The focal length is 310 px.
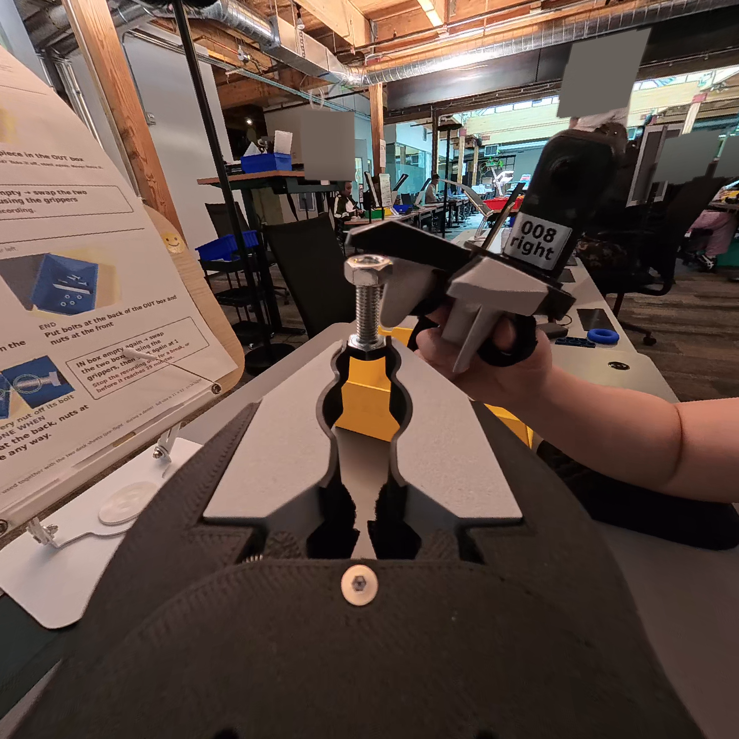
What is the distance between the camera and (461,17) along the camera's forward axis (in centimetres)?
459.9

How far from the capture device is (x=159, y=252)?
34.6 cm

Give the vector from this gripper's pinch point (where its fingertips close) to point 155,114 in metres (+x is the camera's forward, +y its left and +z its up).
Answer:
(3.876, 2.783, 3.299)

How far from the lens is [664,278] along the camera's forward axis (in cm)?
177.8

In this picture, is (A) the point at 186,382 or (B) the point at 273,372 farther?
(B) the point at 273,372

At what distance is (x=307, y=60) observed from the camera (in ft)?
13.353

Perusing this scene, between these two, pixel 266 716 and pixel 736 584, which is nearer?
pixel 266 716

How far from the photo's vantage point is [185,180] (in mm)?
4490

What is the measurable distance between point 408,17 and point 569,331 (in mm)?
6626

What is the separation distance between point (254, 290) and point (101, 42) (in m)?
1.854

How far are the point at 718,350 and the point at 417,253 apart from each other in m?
2.939

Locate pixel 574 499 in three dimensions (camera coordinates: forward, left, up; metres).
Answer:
(0.067, -0.044, -0.028)

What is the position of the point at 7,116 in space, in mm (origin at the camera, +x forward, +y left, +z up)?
(274, 319, 223)

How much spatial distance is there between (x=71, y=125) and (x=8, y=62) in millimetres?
82

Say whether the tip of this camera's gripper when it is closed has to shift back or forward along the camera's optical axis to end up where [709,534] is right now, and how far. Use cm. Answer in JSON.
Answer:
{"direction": "forward", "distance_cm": 15.5}

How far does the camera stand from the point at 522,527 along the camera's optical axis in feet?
0.204

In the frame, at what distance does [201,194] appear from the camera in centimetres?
472.4

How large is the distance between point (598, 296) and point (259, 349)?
6.738 ft

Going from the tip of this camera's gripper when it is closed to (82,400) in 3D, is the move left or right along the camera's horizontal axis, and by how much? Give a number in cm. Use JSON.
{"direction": "left", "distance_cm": 25.3}

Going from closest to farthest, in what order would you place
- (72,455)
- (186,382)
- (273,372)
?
(72,455)
(186,382)
(273,372)

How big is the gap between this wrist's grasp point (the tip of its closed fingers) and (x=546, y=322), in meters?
0.923

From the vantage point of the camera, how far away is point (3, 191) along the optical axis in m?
0.256

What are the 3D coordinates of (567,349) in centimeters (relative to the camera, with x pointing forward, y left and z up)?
(69.8, -44.5, 4.6)

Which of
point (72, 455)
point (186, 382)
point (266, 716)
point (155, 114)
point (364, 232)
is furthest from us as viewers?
point (155, 114)

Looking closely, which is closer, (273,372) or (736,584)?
(736,584)

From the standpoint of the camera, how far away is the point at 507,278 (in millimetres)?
129
